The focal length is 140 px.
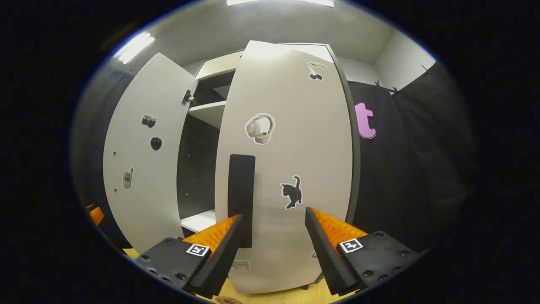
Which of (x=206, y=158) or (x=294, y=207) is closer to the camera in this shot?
(x=294, y=207)

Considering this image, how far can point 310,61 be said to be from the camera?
26.3 centimetres

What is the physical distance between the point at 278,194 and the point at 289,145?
0.326ft

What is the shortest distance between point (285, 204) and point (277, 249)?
12.0cm

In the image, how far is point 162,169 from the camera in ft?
1.00

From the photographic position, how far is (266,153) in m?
0.23

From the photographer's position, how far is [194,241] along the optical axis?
0.254 feet

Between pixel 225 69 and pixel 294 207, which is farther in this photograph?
pixel 225 69

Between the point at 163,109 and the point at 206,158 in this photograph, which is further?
the point at 206,158

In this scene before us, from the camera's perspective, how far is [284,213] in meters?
0.22

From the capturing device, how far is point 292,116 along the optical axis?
0.24 m

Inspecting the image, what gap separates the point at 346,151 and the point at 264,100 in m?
0.20

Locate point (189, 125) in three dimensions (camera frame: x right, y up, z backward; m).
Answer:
(-0.295, 0.122, -0.416)

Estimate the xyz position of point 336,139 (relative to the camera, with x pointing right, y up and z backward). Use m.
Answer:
(0.125, 0.035, -0.233)

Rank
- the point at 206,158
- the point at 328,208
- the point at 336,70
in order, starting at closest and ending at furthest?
1. the point at 328,208
2. the point at 336,70
3. the point at 206,158

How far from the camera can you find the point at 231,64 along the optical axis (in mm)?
363

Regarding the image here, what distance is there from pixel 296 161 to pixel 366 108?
0.84 meters

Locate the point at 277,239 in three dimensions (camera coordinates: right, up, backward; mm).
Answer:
(14, -185, -214)

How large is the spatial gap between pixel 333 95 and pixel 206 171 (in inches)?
22.25

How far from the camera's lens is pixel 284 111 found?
24.1 cm

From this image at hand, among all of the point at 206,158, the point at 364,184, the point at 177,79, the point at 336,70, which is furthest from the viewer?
the point at 364,184

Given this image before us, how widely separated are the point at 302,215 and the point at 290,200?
0.04 metres

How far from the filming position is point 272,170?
0.23 meters
